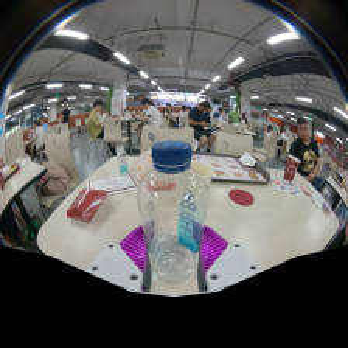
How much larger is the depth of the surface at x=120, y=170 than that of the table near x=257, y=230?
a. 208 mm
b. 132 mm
a. 208 mm
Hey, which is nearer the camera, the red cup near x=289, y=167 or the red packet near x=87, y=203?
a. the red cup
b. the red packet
b. the red packet
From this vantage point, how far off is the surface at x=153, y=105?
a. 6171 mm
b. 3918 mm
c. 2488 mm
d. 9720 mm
c. 2488 mm
